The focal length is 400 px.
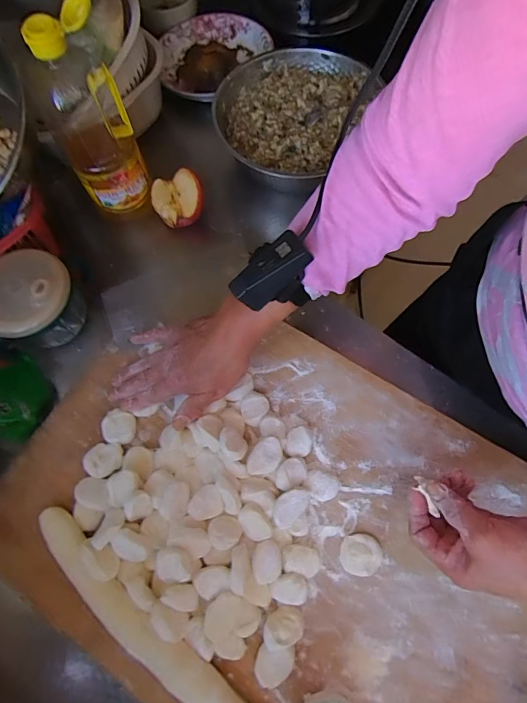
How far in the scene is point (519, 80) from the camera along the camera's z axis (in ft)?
0.671

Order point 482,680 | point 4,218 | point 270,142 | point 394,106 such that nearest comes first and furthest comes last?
point 394,106
point 482,680
point 4,218
point 270,142

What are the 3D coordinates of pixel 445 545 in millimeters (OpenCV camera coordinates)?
(154, 164, 350)

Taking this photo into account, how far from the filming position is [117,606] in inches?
15.24

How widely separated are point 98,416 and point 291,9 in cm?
72.2

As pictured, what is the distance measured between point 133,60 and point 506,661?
787 millimetres

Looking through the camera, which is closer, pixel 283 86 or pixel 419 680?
pixel 419 680

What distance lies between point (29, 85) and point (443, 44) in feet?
1.421

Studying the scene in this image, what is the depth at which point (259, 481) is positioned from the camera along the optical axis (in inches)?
16.67

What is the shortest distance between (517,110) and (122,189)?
1.452ft

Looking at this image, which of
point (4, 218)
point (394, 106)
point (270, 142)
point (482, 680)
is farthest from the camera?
point (270, 142)

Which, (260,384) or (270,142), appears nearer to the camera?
(260,384)

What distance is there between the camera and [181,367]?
16.73 inches

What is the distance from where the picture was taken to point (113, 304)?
510 millimetres

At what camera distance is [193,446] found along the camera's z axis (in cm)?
44.0

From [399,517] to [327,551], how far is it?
0.082m

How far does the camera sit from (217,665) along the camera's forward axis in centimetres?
38.7

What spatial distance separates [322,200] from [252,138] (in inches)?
11.21

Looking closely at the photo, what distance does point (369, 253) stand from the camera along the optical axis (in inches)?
13.84

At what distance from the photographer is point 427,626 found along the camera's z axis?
0.393 metres

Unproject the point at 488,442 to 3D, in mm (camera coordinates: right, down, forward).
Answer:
(247, 99, 450)

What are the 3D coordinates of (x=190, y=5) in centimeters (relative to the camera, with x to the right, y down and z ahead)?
(-12.4, -58.2, 65.6)

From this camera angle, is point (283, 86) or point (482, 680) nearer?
point (482, 680)
